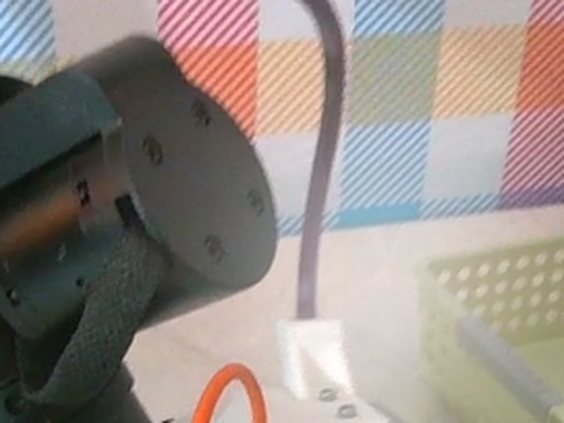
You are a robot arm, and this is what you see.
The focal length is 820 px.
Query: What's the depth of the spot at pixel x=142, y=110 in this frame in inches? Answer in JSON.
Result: {"answer_in": 7.4}
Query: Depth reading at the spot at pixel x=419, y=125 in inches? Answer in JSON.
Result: {"answer_in": 31.5}
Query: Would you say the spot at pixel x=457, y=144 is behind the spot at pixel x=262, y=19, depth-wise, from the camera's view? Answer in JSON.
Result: {"answer": true}
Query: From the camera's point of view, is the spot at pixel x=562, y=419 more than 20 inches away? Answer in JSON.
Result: {"answer": false}
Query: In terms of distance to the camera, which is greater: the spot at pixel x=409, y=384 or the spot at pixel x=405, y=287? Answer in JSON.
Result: {"answer": "spot at pixel x=405, y=287"}
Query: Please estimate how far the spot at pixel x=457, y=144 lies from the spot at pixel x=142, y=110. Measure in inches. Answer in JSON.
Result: {"answer_in": 26.3}
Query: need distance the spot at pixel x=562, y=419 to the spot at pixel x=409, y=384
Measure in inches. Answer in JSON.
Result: {"answer_in": 6.2}
